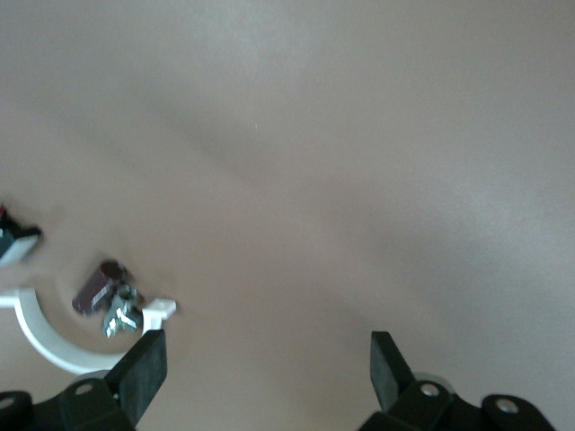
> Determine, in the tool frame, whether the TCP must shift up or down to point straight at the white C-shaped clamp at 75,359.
down
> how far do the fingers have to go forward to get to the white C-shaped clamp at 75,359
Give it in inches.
9.0 inches
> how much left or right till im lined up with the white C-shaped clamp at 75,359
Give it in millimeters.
left: 241 millimeters
